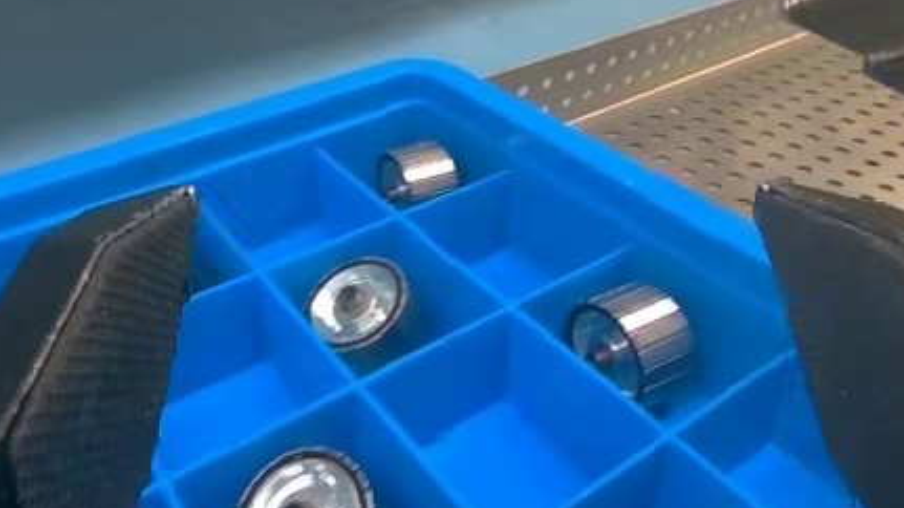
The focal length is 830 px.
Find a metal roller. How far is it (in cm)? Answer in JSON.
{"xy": [630, 332], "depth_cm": 23.1}
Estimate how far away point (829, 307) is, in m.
0.09
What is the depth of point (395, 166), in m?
0.31
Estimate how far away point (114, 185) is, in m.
0.28
